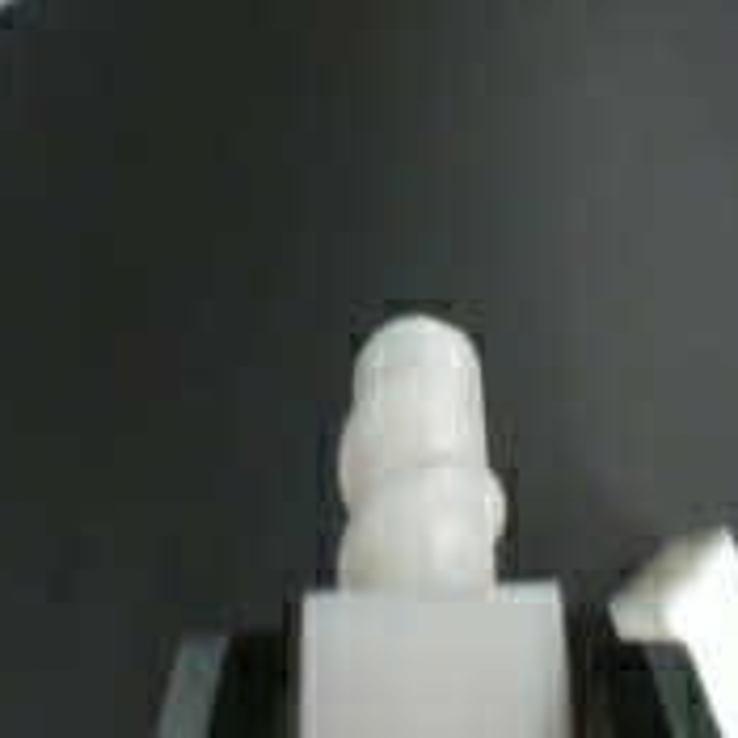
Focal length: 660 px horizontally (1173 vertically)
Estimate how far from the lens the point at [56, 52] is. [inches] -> Approximately 7.5 in
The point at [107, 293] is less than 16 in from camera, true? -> Yes
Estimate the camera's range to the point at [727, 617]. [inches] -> Approximately 6.0 in
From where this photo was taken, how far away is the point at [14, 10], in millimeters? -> Approximately 192 mm
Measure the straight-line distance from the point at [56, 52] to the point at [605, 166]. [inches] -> Approximately 6.3 in
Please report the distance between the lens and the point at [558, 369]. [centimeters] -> Approximately 18.7 cm
